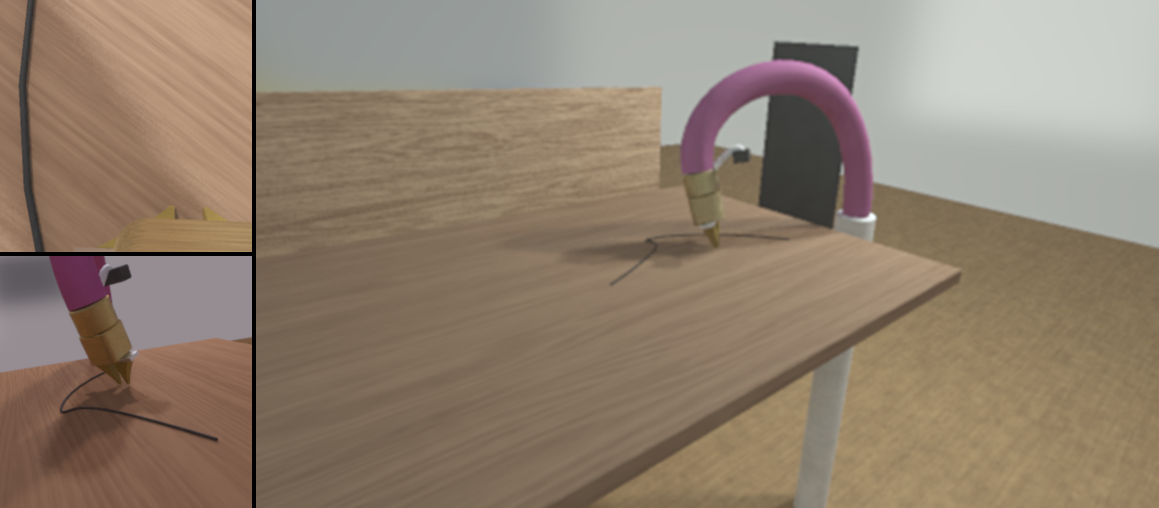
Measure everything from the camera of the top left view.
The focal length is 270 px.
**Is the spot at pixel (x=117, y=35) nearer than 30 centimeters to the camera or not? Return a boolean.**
true

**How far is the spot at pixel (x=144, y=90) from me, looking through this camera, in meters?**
about 0.168 meters

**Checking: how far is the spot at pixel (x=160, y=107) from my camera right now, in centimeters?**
about 16.7 centimeters

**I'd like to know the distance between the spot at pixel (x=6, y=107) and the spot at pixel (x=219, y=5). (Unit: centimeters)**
about 14.7 centimeters

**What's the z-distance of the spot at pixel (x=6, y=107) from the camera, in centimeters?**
about 17.3 centimeters

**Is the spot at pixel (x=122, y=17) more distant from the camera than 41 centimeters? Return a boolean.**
false

